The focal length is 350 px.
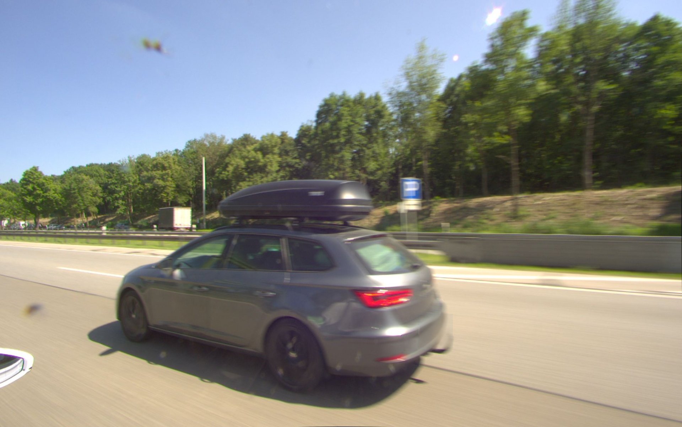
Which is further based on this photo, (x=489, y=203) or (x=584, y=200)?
(x=489, y=203)

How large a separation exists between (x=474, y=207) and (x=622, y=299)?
87.8ft

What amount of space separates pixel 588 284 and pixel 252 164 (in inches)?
1736

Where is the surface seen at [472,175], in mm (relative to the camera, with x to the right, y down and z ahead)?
(16809, -5531, 44709)

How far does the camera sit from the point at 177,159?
2951 inches

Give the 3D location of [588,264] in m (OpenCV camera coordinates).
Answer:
(7.17, 1.24, 10.11)

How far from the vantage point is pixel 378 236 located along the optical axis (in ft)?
9.49

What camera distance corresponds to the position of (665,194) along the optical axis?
2187 cm

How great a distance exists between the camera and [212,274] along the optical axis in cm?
371

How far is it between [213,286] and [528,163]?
167ft

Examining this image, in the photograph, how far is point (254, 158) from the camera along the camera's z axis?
47445 mm

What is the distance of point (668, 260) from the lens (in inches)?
363

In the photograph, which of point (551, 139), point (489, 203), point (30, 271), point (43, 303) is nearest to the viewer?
point (43, 303)

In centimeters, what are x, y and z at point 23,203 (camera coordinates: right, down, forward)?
(-5747, -282, 6307)

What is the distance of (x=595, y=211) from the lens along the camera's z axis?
916 inches

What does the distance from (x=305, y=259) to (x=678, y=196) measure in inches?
1074

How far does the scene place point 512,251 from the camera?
11154mm

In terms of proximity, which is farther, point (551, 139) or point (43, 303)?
point (551, 139)

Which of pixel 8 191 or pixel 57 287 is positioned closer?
pixel 57 287

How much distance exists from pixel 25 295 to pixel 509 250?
12.5 metres

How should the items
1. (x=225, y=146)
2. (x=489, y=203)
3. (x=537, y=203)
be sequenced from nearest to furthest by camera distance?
(x=537, y=203) → (x=489, y=203) → (x=225, y=146)

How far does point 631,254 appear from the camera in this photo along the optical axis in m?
9.63

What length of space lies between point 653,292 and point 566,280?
1.76 metres
